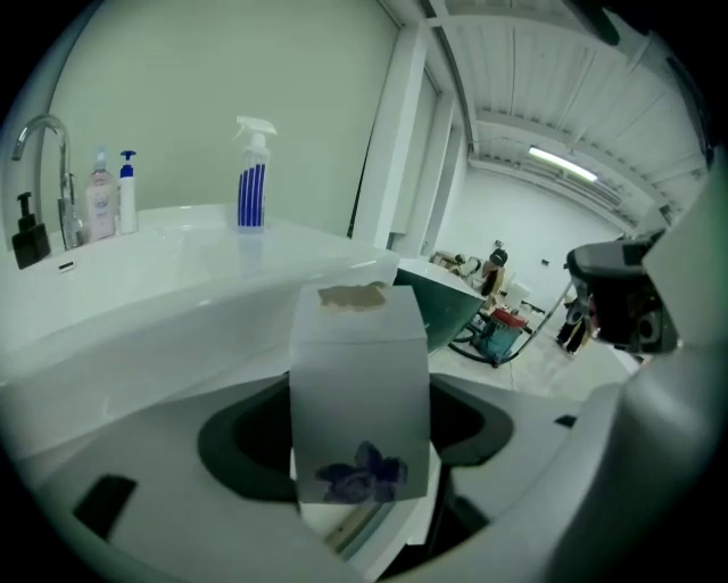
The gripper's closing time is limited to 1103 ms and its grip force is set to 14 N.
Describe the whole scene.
A gripper holds a pale box with a purple flower on it in front of a white sink. Several bottles and a tap stand around the sink. In the background is a bright room with a ceiling light, a person and some equipment on the floor.
camera to the point at (330, 448) distance pls
Measure in m. Use a full sentence.
Seen from the camera, the point at (330, 448) lies at a depth of 0.076 metres.
At what distance from the camera does the point at (489, 211) appear in m? Use a full sentence.
From where the picture was taken, the point at (489, 211) is about 2.732 metres away.
What's the range from the camera to the striped spray bottle @ (253, 170) in m? Use a full sentence.
The camera is separated from the striped spray bottle @ (253, 170) by 0.265 metres.
How far from the camera would you say the white box @ (361, 386) is in m? Use a full sentence.
Measured from the camera, the white box @ (361, 386) is 0.087 metres away.
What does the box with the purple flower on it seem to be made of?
It looks like it is made of cardboard or stiff paper.
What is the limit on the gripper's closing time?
1103 ms
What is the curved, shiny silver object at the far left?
It is a tap.
